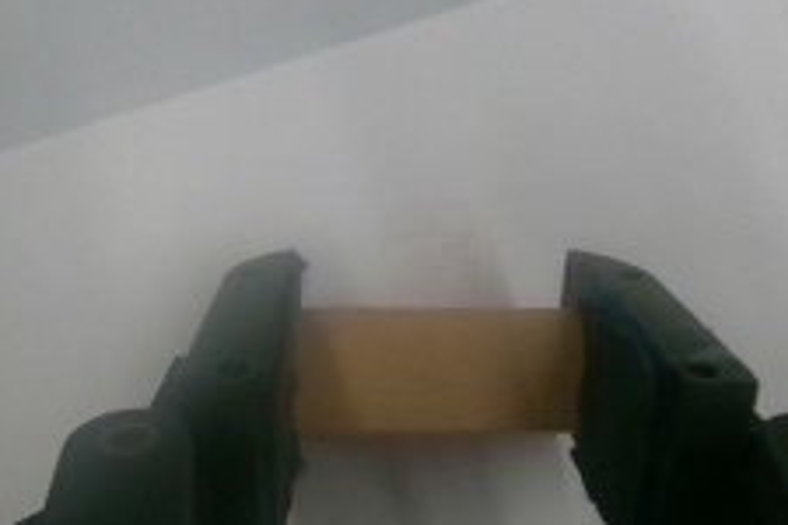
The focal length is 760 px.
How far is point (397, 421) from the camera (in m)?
0.085
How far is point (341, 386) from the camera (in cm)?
8.7
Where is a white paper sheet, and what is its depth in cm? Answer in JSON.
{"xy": [611, 113], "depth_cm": 12.4}
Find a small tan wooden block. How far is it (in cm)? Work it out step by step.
Pixel: (411, 372)
Edges: (437, 309), (437, 432)
Span in the image = 432 - 309 = 123 px
Physical span ≈ 1.4 cm
Distance = focal length × physical span / span in the image = 760 × 1.4 / 123 = 8.7 cm
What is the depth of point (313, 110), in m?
0.123
